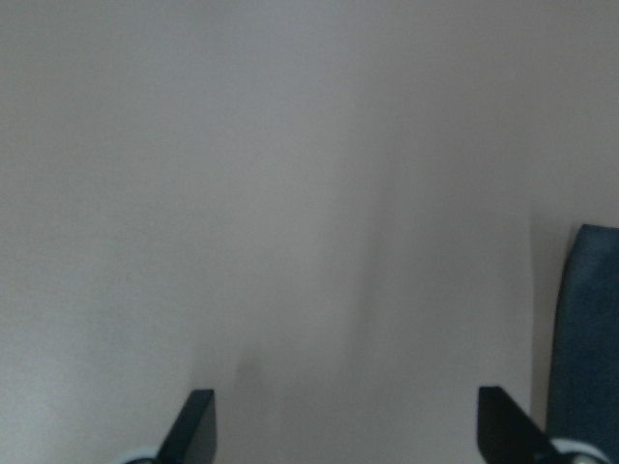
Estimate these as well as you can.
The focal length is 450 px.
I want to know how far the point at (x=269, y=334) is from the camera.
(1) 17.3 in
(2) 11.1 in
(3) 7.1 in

3

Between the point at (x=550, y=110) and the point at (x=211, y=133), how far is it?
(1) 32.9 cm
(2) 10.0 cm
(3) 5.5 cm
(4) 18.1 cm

4

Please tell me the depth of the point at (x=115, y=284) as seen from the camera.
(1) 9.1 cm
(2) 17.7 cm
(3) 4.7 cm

2

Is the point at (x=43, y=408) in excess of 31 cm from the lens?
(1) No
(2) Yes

1

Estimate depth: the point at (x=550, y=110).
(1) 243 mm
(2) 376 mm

1

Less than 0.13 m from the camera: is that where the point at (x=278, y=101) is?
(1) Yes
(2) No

2

